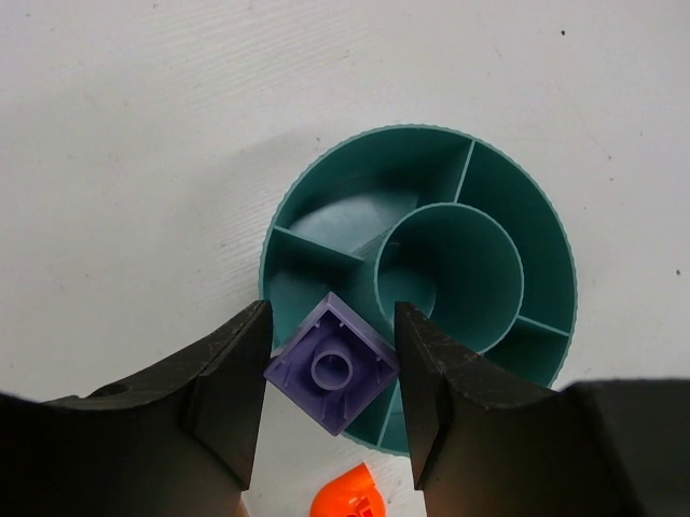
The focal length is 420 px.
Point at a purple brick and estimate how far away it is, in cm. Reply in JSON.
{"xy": [336, 363], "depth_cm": 13.7}
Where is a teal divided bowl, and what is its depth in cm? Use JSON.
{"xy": [415, 214], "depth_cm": 16.8}
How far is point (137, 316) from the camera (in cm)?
25.3
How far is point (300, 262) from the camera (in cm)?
24.2
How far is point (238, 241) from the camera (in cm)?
26.8
